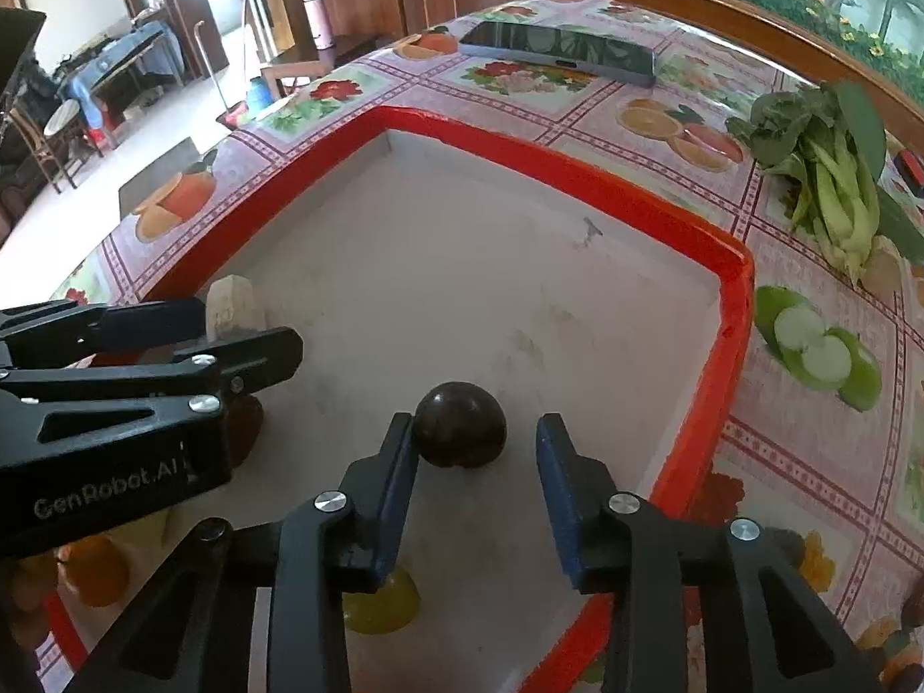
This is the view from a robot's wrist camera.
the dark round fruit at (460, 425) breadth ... 1.1 inches
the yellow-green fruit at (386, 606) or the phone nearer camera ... the yellow-green fruit
